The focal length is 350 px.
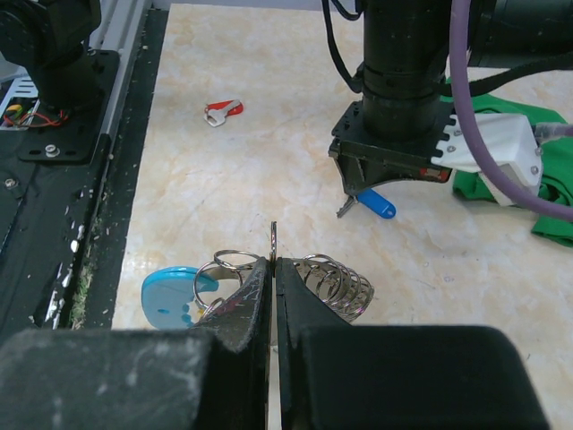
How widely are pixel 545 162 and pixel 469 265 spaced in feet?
0.509

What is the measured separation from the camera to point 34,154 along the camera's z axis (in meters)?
0.363

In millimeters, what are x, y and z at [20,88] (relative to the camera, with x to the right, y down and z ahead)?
(-328, -160, 427)

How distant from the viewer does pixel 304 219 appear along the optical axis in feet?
1.197

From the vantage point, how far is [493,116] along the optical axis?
23.4 centimetres

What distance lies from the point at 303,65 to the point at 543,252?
1.270ft

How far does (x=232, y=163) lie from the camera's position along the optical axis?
1.303 feet

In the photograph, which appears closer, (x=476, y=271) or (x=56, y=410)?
(x=56, y=410)

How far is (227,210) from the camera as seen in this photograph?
0.362 metres

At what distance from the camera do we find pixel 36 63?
0.325 m

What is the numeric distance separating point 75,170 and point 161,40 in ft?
0.900

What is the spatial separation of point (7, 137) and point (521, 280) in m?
0.561

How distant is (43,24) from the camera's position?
0.992 ft

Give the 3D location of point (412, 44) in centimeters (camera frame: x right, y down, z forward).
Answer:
(7.6, -10.5, 21.0)

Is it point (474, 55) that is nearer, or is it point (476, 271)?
point (474, 55)

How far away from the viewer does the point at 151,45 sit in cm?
52.4

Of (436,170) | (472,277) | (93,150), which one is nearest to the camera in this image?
(436,170)
